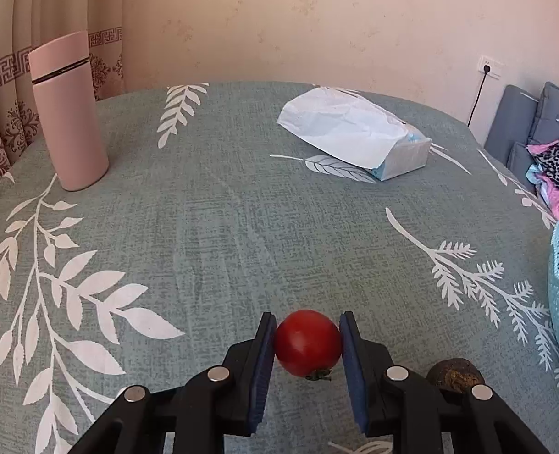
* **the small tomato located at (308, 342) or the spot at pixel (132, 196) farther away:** the spot at pixel (132, 196)
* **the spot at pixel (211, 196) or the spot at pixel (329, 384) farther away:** the spot at pixel (211, 196)
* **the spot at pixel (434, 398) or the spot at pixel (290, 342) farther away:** the spot at pixel (290, 342)
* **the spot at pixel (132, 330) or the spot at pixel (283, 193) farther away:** the spot at pixel (283, 193)
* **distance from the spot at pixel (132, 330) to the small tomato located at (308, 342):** 0.110 meters
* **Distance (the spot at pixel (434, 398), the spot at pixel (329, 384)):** 0.085 meters
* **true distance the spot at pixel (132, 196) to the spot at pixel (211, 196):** 0.075 meters
